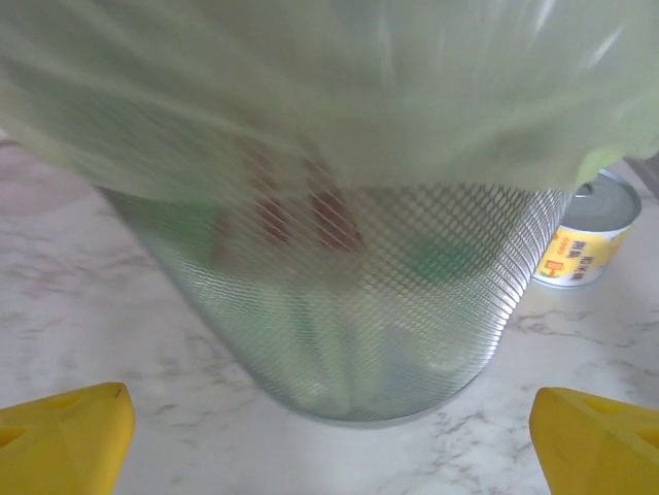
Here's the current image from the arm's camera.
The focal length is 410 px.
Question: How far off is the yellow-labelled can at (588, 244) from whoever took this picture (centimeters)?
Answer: About 27.4 cm.

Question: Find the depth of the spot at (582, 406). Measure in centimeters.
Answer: About 7.8 cm.

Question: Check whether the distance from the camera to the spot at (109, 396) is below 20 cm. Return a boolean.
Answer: True

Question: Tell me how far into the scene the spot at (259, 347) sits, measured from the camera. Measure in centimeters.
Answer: About 19.2 cm.

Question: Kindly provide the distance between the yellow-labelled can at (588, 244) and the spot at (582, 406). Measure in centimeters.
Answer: About 23.6 cm.

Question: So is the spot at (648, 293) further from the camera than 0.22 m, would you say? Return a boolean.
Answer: True

